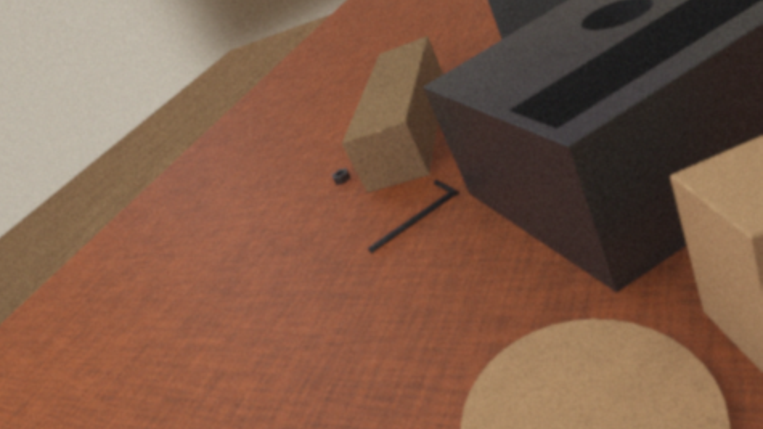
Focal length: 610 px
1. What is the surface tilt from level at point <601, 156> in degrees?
~90 deg
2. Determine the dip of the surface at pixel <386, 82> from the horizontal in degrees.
~0 deg
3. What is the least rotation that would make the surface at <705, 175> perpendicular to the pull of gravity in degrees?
~0 deg
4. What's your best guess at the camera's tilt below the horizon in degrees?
~29 deg
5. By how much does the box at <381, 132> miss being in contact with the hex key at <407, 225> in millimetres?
~15 millimetres
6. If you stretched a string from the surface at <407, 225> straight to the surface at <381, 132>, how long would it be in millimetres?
~70 millimetres
